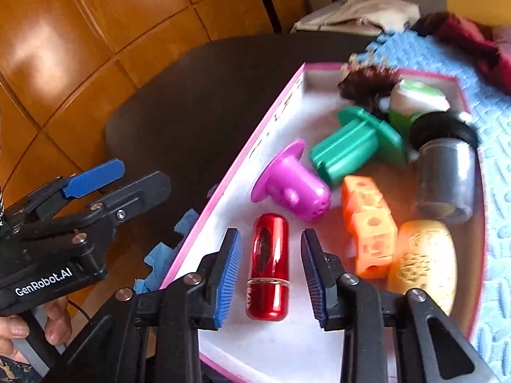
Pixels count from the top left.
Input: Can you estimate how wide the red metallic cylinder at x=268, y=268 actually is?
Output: 2.3 centimetres.
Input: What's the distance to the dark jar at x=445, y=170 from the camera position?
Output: 11.1 centimetres.
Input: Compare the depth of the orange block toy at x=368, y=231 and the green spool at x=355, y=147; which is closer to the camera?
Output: The orange block toy.
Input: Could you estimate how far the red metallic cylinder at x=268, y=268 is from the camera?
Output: 13.1 centimetres.
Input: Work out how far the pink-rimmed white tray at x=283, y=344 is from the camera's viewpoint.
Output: 11.7 centimetres.
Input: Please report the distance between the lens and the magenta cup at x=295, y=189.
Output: 14.9 centimetres.
